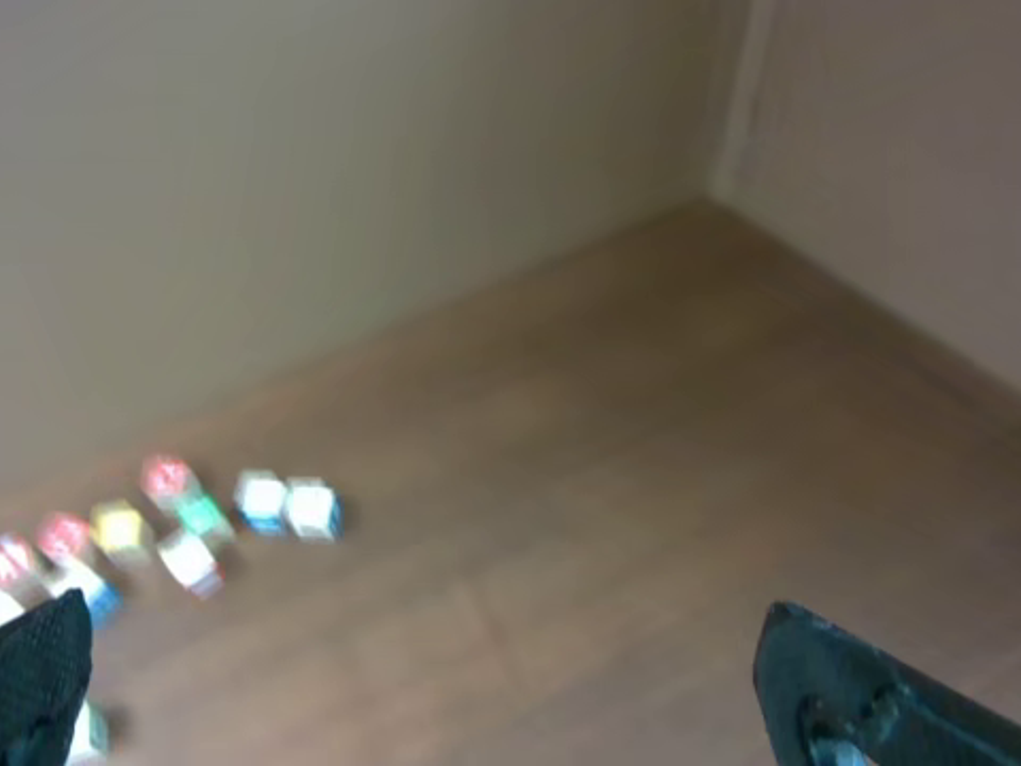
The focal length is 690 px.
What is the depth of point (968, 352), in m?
0.614
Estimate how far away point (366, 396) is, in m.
0.669
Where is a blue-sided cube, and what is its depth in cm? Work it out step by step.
Pixel: (313, 503)
Edge pixels: (313, 479), (313, 539)
Size in pixels = 539 - 479 = 60 px
True size ≈ 4.8 cm
Distance from the camera = focal length · true size / size in pixels = 690 · 4.8 / 60 = 55.2 cm
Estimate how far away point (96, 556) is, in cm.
58.3
